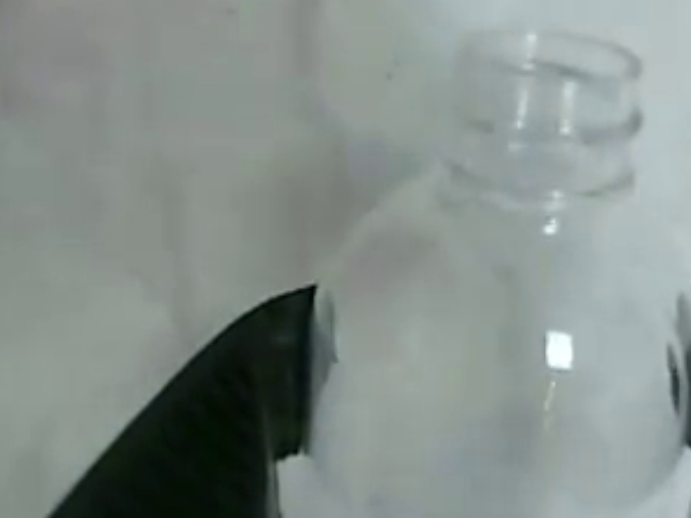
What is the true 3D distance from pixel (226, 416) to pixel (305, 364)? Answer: 1.9 cm
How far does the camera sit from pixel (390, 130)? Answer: 16.5 cm
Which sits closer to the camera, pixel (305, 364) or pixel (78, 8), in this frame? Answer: Pixel (305, 364)
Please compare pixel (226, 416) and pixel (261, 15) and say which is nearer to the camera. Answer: Pixel (226, 416)
